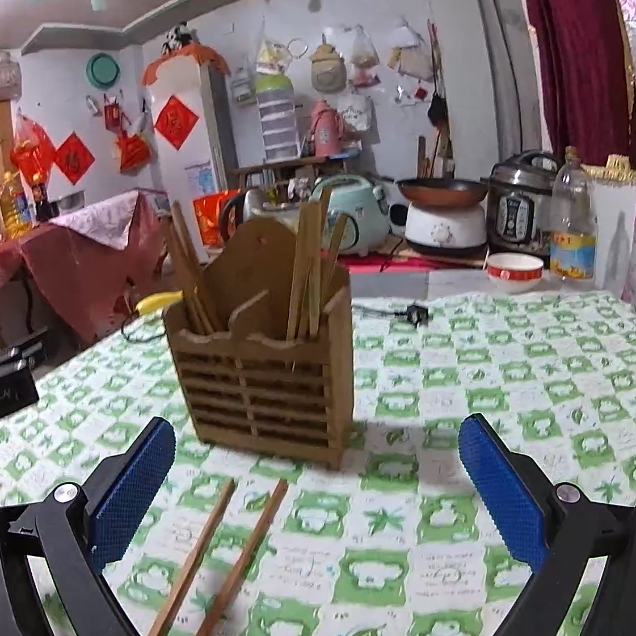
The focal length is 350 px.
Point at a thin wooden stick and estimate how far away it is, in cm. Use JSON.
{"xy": [232, 583], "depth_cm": 17.3}
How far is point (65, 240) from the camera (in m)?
1.30
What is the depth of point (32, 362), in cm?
14.0
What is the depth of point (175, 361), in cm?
28.5
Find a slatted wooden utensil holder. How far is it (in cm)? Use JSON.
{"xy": [258, 391], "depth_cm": 26.4}
